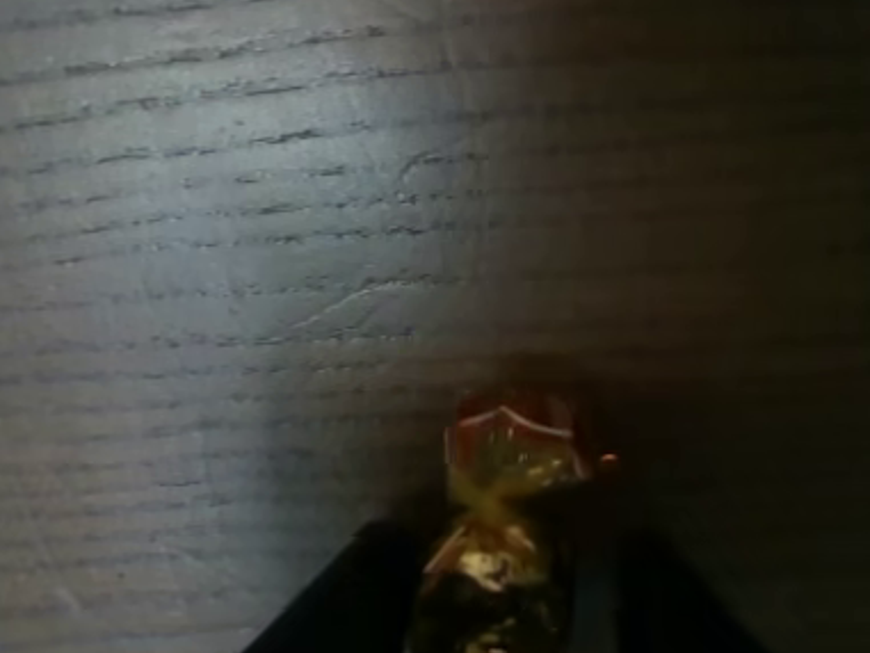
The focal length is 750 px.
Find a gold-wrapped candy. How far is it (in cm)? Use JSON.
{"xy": [492, 610], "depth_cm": 8.6}
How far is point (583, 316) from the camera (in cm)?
9.3
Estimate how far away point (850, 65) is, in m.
0.086
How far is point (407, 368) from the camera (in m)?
0.094
